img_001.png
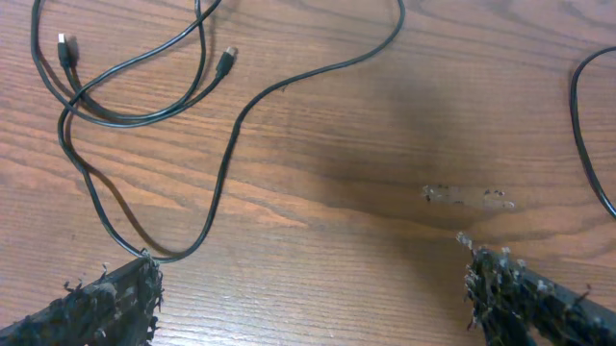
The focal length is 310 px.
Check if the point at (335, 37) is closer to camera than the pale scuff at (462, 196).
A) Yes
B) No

B)

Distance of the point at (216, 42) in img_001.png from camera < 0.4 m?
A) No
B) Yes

B)

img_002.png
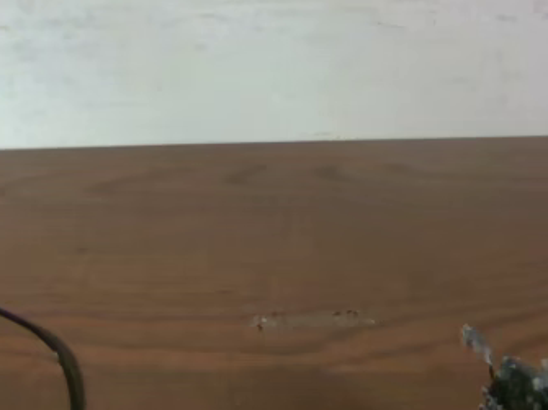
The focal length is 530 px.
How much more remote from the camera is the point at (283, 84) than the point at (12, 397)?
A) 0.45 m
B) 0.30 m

B)

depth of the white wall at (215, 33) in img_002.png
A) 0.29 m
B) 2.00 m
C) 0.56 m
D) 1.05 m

C)

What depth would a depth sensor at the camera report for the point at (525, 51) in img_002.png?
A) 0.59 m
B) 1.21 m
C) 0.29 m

A)

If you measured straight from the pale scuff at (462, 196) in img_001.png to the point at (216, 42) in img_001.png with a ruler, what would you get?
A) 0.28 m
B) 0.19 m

A)

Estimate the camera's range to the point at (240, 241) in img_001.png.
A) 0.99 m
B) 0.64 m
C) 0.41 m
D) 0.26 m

D)

